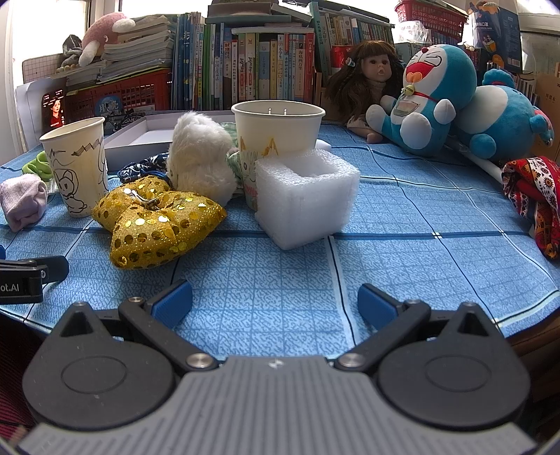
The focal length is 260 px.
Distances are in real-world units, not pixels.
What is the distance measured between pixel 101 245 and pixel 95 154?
9.4 cm

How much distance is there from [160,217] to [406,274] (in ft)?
0.570

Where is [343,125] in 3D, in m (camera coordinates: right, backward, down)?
(0.147, -0.547, -0.222)

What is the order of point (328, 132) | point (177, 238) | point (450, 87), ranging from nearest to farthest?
point (177, 238) < point (450, 87) < point (328, 132)

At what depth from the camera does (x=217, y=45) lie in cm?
53.1

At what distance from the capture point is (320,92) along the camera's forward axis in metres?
0.580

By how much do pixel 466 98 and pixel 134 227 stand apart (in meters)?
0.502

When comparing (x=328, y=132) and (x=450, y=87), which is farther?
(x=328, y=132)

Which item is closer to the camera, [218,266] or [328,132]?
[218,266]

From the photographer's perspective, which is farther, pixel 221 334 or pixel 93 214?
pixel 93 214

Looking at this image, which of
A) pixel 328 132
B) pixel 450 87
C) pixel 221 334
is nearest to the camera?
pixel 221 334

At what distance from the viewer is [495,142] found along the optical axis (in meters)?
0.304

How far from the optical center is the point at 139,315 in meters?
0.074

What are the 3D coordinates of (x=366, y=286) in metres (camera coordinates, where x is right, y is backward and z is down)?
(0.047, -0.130, 0.034)

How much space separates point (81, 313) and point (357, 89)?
22.88 inches

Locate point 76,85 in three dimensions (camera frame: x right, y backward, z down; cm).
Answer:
(-58.9, -50.5, -40.2)

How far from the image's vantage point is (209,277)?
163 millimetres

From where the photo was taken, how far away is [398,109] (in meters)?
0.407

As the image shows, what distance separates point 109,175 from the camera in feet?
0.953

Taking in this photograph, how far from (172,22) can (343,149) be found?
0.556m

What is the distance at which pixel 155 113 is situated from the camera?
0.564 meters

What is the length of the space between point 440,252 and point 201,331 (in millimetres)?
193

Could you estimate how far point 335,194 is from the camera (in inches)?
6.90
